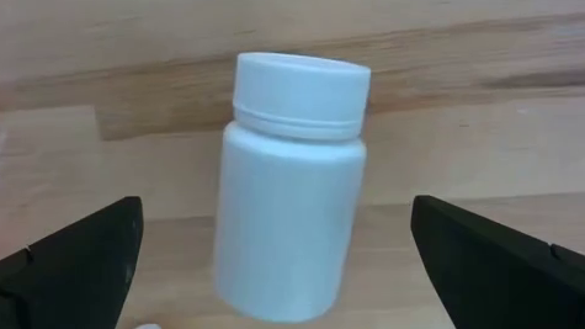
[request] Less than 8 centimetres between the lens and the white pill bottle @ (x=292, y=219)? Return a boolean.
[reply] False
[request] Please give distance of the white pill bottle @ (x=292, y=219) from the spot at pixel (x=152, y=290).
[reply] 8.0 centimetres.
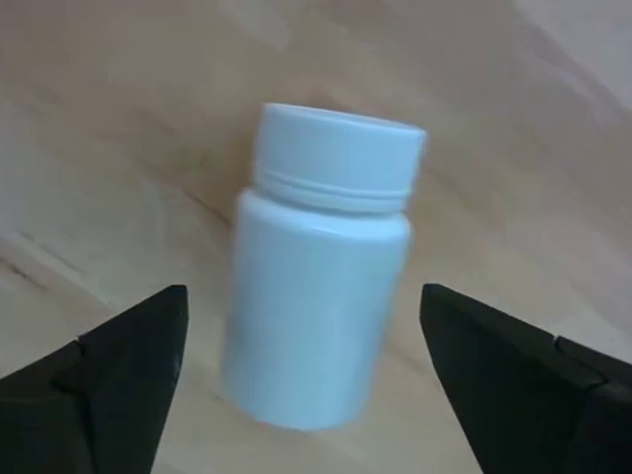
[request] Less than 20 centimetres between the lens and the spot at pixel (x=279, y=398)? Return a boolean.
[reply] True
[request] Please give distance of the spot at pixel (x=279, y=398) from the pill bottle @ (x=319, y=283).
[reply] 2.9 centimetres.
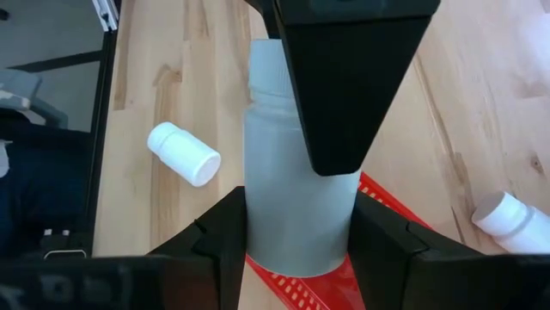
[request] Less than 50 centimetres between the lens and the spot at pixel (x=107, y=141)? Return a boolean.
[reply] True
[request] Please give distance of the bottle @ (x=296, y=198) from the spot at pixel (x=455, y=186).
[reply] 24.4 centimetres.
